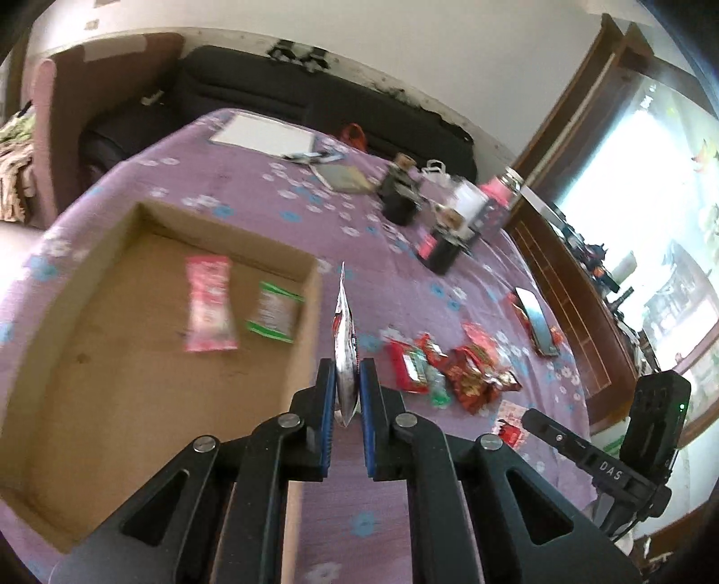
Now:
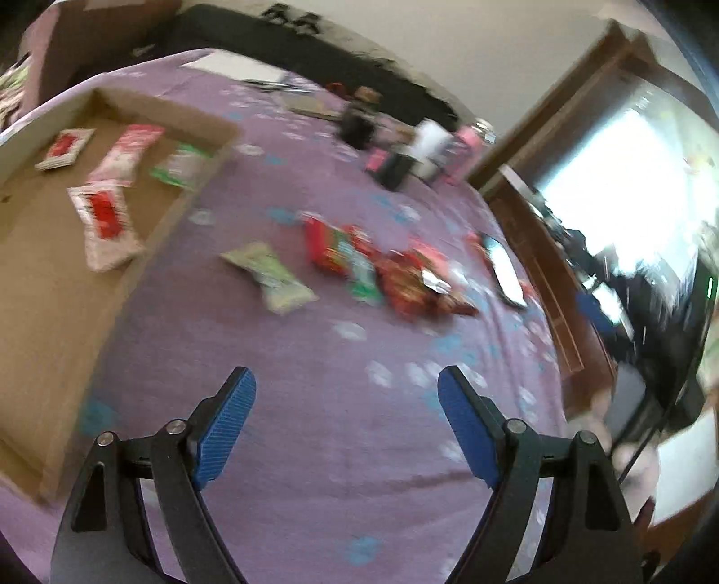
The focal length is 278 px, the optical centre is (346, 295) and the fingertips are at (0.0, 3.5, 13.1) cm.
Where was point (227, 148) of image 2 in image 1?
[312, 283]
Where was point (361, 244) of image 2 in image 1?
[432, 355]
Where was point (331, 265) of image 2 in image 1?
[416, 387]
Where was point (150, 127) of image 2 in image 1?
[215, 256]
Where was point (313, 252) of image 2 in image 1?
[401, 378]
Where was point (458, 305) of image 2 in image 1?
[506, 385]
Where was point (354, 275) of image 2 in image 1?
[432, 388]
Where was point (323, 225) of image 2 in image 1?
[402, 345]
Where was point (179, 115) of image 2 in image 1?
[248, 242]
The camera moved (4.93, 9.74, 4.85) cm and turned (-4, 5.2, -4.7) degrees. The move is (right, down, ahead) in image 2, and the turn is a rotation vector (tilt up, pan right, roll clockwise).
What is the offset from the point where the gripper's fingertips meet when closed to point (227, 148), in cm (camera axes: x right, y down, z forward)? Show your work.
In image 1: (312, 283)
Lens distortion: too large to triangulate
Depth ≈ 18.4 cm
Right of the camera ≈ -9.5 cm
Down from the camera ≈ -11.7 cm
Offset = (right, down, depth) − fingertips = (-9.5, -11.7, 18.4) − (0.0, 3.5, 13.1) = (-9.5, -15.2, 5.3) cm
Between the fingers? no
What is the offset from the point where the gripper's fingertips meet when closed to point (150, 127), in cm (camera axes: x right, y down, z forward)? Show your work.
In image 1: (215, 256)
Lens distortion: too large to triangulate
Depth ≈ 17.4 cm
Right of the camera ≈ -18.3 cm
Down from the camera ≈ -15.7 cm
Offset = (right, down, depth) − fingertips = (-18.3, -15.7, 17.4) − (0.0, 3.5, 13.1) = (-18.3, -19.2, 4.3) cm
Between the fingers? no
